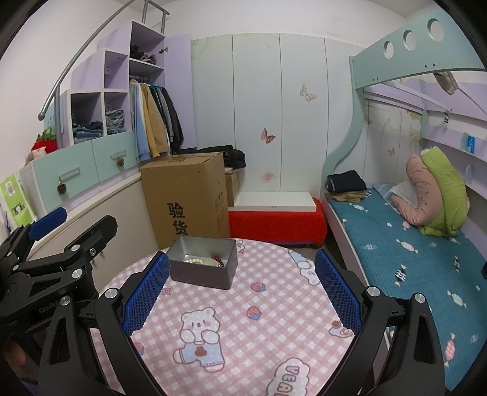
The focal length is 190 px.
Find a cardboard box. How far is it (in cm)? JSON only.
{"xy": [185, 189], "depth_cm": 100.9}
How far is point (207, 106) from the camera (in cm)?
147.9
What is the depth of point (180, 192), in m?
1.025
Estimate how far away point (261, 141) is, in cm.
155.9
